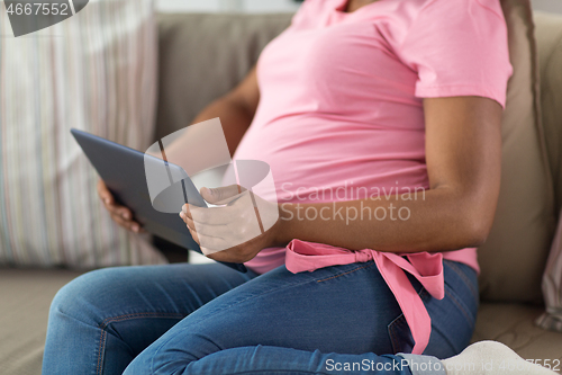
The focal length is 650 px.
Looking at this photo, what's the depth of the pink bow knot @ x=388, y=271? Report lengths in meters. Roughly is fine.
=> 0.74
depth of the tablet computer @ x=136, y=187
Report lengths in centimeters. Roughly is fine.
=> 79
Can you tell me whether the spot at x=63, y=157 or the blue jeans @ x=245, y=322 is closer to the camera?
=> blue jeans @ x=245, y=322
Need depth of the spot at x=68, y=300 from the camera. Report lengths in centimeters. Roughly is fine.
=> 79
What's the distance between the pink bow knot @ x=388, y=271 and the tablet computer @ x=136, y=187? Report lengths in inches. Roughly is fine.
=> 12
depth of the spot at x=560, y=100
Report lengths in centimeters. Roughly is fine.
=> 91
